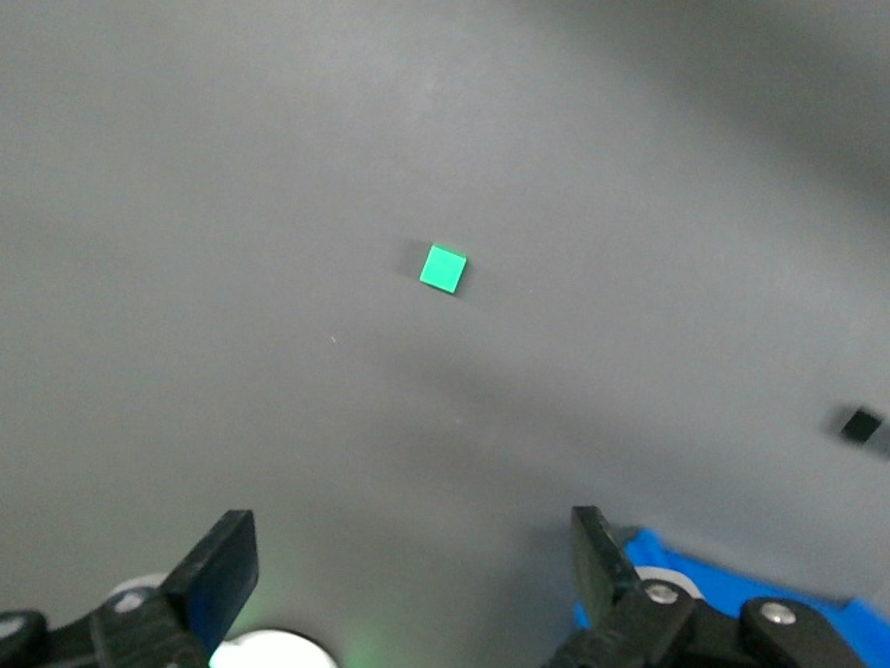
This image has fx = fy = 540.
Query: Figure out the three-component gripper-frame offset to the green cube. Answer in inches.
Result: 0.1 in right, 3.9 in up, 14.1 in forward
